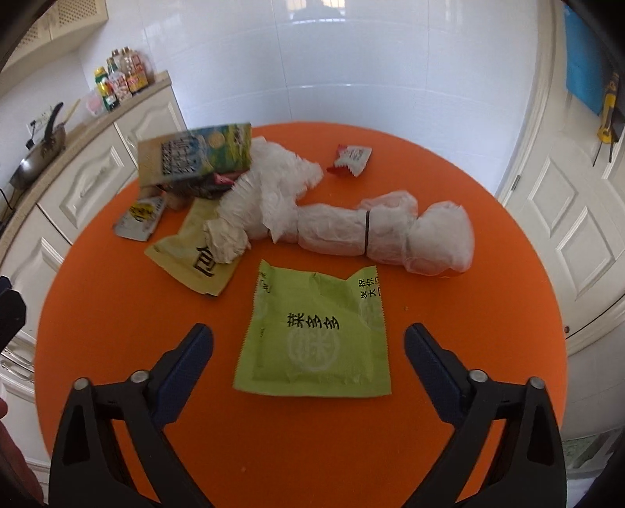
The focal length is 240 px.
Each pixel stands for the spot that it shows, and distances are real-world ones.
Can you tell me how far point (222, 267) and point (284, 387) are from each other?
9.5 cm

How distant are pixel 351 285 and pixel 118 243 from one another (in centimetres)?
24.5

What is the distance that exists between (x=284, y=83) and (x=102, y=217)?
901mm

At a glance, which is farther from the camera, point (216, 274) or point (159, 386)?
point (216, 274)

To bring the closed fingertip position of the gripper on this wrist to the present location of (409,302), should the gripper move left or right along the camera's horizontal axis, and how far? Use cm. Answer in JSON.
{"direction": "right", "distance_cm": 6.2}

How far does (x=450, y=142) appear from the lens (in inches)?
36.58

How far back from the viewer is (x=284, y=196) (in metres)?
0.160

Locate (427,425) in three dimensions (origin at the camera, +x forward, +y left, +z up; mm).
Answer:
(89, -62, -87)

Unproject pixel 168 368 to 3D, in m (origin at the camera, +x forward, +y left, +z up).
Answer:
(0.069, 0.050, -0.040)

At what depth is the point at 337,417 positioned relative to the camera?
100 mm

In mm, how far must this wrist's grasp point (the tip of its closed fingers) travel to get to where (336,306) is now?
18

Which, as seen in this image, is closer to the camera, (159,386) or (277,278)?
(159,386)

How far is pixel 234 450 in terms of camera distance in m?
0.092

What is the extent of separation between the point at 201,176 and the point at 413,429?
0.821ft

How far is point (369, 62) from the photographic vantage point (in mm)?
700

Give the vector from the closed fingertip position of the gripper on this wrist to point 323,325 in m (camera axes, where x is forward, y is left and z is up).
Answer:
(-0.006, -0.008, 0.000)

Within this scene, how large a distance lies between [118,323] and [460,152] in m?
1.380

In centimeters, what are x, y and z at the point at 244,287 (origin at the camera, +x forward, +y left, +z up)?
(15.7, 4.2, -2.0)

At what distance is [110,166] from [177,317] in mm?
829

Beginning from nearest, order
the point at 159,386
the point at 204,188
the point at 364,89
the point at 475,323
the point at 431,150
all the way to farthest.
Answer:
the point at 159,386, the point at 475,323, the point at 204,188, the point at 364,89, the point at 431,150

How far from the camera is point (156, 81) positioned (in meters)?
0.726

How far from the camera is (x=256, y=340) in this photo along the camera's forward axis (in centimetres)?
11.8

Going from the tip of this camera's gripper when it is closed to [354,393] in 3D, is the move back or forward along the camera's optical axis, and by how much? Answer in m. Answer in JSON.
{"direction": "back", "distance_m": 0.025}

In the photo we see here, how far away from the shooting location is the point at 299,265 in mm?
161

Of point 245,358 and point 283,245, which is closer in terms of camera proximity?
point 245,358

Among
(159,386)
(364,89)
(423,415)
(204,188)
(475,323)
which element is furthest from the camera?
(364,89)

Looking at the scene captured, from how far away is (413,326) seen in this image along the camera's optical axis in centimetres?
9.6
